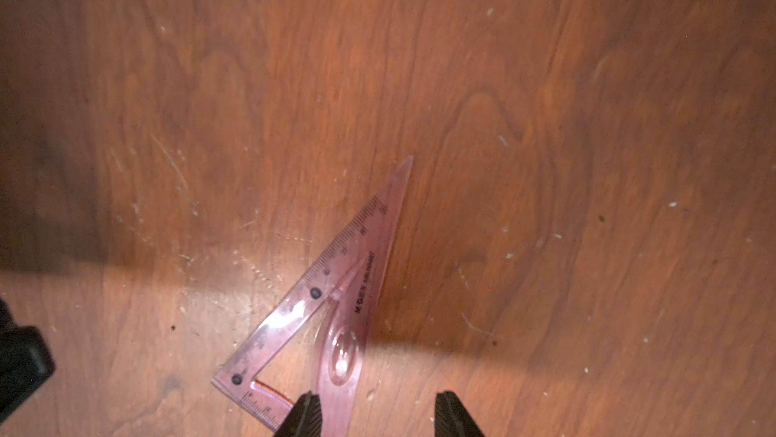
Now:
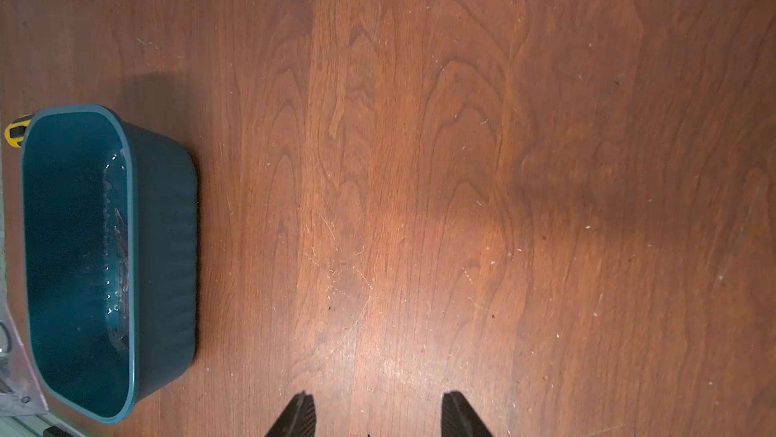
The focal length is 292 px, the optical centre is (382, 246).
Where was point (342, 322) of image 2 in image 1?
[214, 354]
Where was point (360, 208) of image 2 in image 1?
[247, 123]
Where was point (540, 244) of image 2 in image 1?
[594, 228]
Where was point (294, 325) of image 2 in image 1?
[105, 360]
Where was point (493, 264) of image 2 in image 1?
[509, 259]
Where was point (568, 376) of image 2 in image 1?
[588, 423]
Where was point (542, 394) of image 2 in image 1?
out of view
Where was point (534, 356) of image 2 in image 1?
[547, 398]
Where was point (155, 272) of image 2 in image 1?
out of view
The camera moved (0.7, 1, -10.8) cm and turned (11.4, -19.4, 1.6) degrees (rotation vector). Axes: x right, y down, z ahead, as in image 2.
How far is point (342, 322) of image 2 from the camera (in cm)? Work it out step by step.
In image 1: (214, 354)
Lens distortion: small
Without the rotation = (214, 354) rotated by (-11.4, 19.4, -1.6) degrees = (322, 411)
Disparity in y = 411 − 322 = 89 px
Pixels from centre = 411 − 246 = 165 px
Depth = (focal length × move down − pixels from centre × move ahead) ÷ disparity = (292 × 1 − 165 × (-10.8)) ÷ 89 = (292 − (-1782)) ÷ 89 = 2074 ÷ 89 = 23.3 cm
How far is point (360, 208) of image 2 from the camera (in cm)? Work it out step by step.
In image 1: (247, 123)
Lens distortion: small, but non-square pixels can throw off triangulation
Depth ≈ 21.9 cm
